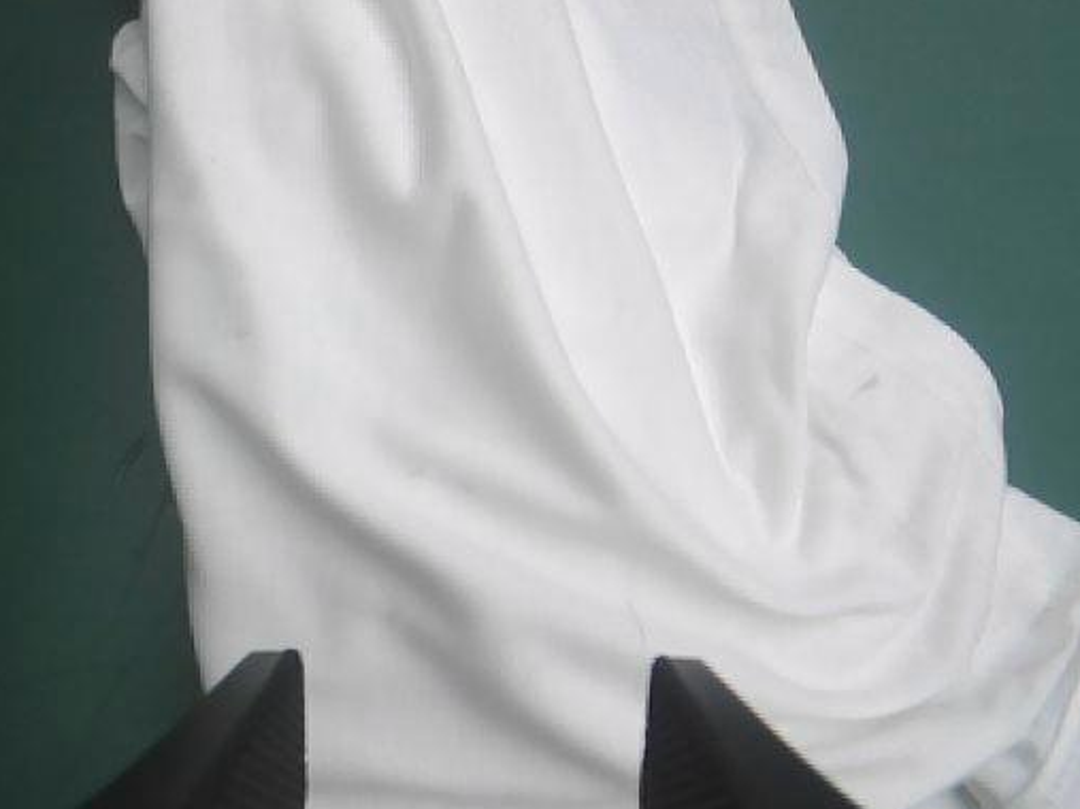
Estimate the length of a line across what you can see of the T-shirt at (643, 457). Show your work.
Actual size ≈ 23.7 cm
Opposite edges: (185, 531), (999, 401)
Size in the image = √((999 − 185)² + (531 − 401)²) = 824 px
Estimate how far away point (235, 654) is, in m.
0.26
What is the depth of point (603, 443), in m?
0.26
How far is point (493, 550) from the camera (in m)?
0.27
